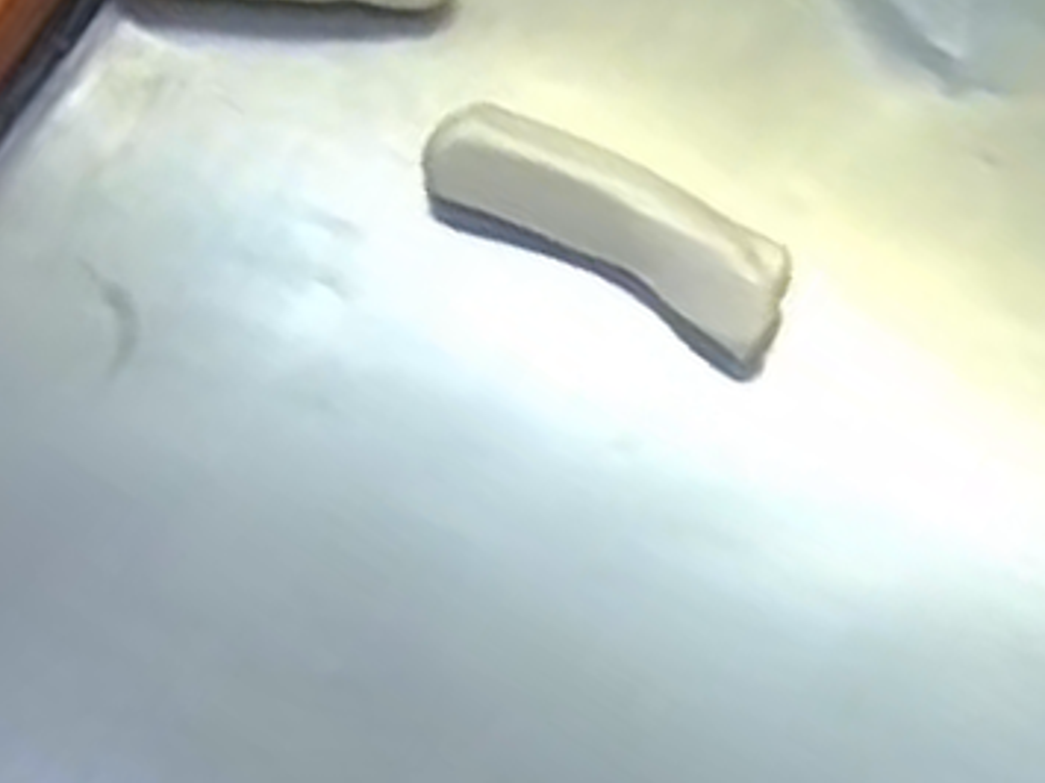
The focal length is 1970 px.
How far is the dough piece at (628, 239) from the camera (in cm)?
58.6
